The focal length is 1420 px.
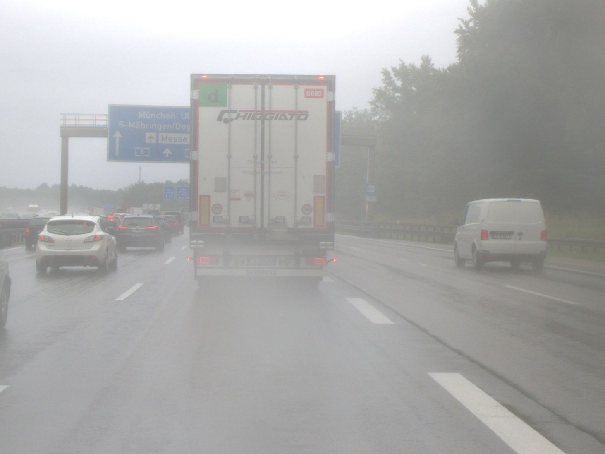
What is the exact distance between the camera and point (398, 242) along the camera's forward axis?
82.5 feet

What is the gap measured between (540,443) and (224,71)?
1644 centimetres

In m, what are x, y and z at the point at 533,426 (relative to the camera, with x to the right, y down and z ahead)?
(1.66, 1.42, 10.21)

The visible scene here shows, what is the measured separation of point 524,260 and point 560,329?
2.02 meters

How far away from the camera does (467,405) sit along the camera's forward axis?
1146 cm

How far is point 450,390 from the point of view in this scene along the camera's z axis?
1205 cm

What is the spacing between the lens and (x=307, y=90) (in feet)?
82.6

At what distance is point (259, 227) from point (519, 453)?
16.3m

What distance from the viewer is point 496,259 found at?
123 feet

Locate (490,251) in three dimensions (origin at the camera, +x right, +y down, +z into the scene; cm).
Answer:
(491, 63, 3716)

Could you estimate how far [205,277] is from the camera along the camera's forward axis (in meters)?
25.1

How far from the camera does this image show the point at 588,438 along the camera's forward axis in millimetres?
9554

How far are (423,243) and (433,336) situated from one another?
5.38 ft

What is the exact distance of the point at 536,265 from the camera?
37.1 meters

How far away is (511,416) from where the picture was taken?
10749 mm

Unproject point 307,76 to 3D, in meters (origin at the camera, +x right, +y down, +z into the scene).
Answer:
(0.09, -2.65, 25.17)
